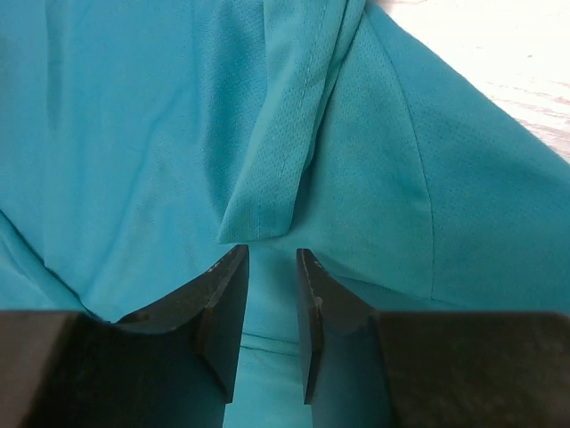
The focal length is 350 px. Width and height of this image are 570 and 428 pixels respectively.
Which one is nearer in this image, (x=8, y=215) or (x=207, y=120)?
(x=207, y=120)

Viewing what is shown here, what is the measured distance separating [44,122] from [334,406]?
1.033ft

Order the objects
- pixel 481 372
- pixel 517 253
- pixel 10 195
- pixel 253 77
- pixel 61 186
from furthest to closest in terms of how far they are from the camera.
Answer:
pixel 10 195 → pixel 61 186 → pixel 253 77 → pixel 517 253 → pixel 481 372

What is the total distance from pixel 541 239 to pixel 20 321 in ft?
0.49

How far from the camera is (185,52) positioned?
0.19 m

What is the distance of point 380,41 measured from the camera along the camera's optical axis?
0.14 m

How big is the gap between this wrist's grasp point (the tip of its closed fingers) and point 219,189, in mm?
61

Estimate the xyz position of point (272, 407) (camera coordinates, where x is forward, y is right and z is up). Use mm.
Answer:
(186, -7, -100)

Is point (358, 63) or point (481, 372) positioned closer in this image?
point (481, 372)

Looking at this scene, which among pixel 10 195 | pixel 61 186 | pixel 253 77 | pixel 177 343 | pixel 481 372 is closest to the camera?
pixel 481 372

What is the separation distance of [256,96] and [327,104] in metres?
0.04

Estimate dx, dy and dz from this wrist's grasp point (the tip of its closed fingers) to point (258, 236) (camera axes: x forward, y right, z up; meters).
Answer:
(0.013, -0.006, 0.009)

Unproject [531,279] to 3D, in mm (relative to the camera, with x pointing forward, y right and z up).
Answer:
(127, 90, -22)

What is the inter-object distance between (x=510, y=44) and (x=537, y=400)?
135 mm

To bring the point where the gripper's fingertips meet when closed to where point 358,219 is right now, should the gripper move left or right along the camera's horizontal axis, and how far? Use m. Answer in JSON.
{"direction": "right", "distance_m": 0.039}

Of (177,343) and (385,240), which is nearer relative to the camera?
(177,343)

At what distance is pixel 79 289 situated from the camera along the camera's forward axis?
0.27 metres

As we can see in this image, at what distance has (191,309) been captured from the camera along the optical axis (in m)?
0.08

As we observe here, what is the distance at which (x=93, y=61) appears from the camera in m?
0.24

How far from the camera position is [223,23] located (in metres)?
0.18

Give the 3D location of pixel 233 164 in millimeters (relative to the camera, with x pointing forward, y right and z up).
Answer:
(187, -28, 29)

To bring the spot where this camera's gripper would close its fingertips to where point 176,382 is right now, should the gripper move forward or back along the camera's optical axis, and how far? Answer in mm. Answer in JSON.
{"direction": "back", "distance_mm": 89}

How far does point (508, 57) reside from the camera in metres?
0.12

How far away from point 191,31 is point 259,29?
0.147 feet

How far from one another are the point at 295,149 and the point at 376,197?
41mm

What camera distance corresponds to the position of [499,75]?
126 mm

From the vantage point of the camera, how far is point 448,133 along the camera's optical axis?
0.440 feet
